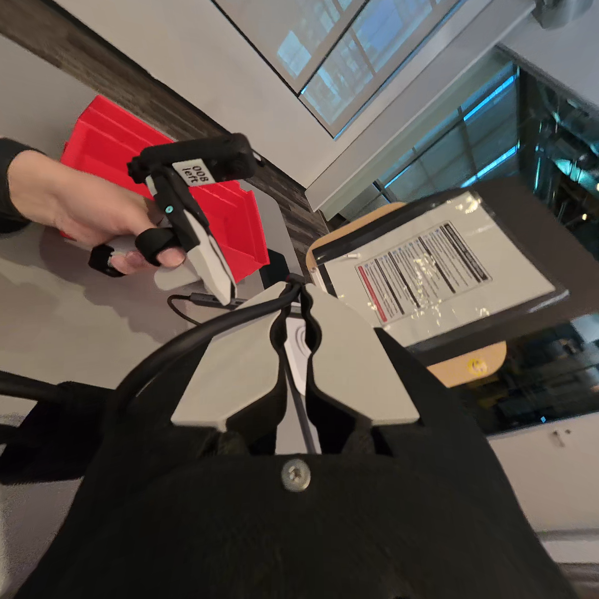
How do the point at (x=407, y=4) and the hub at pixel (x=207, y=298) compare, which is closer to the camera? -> The hub at pixel (x=207, y=298).
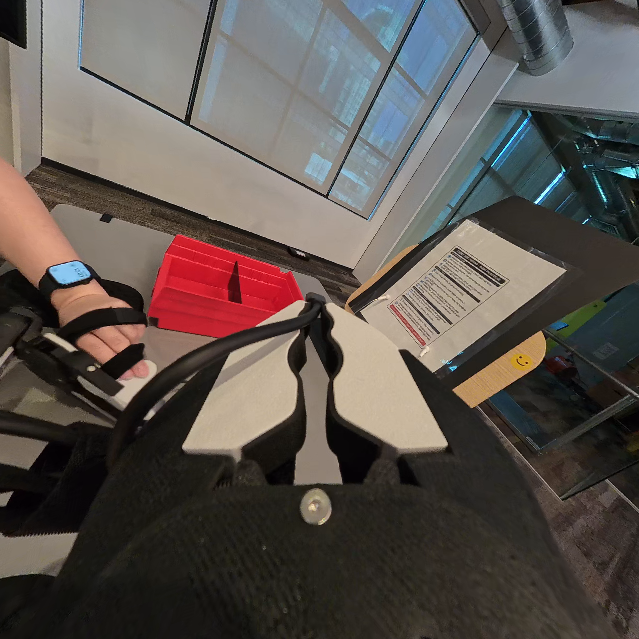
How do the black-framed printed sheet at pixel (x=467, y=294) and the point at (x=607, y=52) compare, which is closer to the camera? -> The black-framed printed sheet at pixel (x=467, y=294).
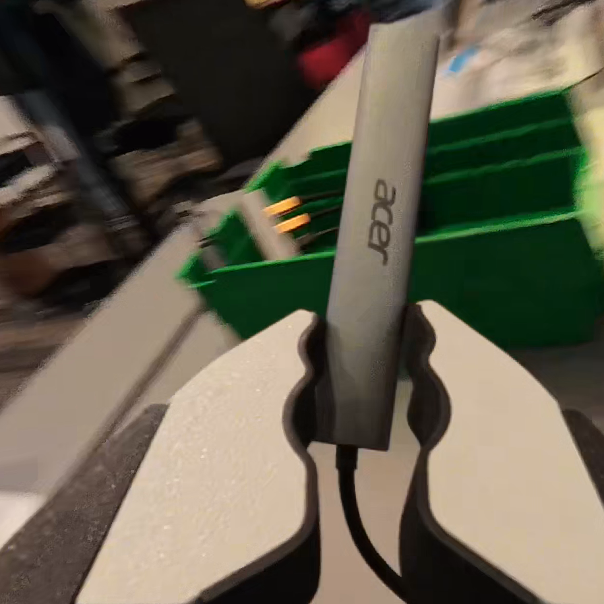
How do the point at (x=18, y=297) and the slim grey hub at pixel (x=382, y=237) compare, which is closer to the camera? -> The slim grey hub at pixel (x=382, y=237).
